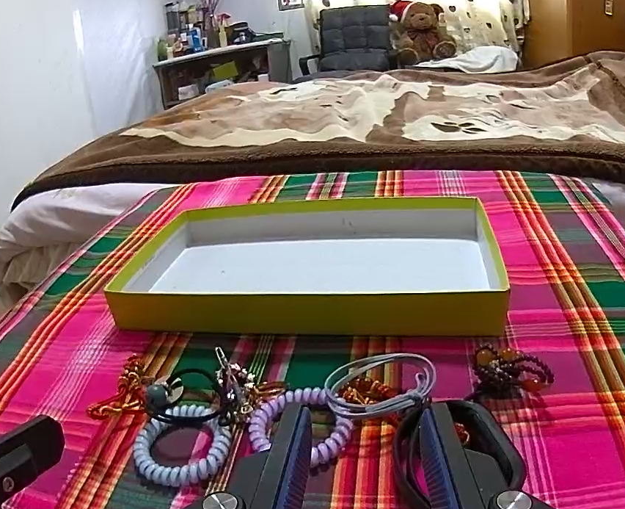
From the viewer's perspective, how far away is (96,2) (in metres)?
1.823

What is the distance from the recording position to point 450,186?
0.484m

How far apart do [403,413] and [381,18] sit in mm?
2634

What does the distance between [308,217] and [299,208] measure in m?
0.012

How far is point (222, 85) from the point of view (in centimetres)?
249.3

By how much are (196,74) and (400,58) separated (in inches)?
48.48

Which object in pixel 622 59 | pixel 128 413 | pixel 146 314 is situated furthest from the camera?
pixel 622 59

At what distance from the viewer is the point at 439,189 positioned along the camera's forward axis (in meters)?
0.479

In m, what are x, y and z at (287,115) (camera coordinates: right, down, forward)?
(-0.073, -0.374, 1.182)

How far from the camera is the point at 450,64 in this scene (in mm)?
2243

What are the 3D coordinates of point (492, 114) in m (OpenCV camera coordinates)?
(0.478, -0.393, 1.123)

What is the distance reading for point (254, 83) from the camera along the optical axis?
1965 mm

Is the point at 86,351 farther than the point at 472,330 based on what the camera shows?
Yes

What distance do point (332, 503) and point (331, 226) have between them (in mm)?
265

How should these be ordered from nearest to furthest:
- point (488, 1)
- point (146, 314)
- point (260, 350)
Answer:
1. point (260, 350)
2. point (146, 314)
3. point (488, 1)

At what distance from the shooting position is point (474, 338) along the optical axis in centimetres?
26.1

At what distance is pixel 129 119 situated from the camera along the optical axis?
2.231 metres

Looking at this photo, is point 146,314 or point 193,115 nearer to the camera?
point 146,314

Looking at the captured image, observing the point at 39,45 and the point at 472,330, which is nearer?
the point at 472,330

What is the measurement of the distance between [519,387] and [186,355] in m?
0.206

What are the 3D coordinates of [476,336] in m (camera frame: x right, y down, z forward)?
(0.100, 0.049, 0.261)

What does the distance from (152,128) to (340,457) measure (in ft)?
3.363

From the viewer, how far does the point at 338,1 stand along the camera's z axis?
98.27 inches
